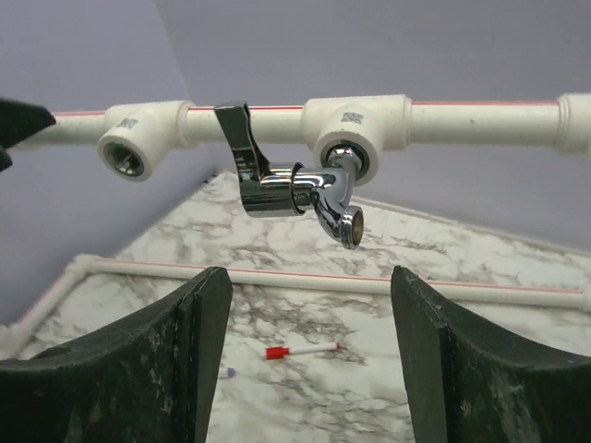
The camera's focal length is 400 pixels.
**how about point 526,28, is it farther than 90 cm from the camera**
No

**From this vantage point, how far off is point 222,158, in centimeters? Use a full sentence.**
From the viewpoint of this photo, point 222,158 is 102.5 cm away.

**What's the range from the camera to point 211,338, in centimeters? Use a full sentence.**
From the viewpoint of this photo, point 211,338 is 12.7 cm away.

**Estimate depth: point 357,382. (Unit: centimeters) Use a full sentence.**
The depth of point 357,382 is 51.4 cm.

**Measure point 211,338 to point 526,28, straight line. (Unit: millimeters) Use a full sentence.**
The segment joining point 211,338 and point 526,28 has a length of 559 mm.

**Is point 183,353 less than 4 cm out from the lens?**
No

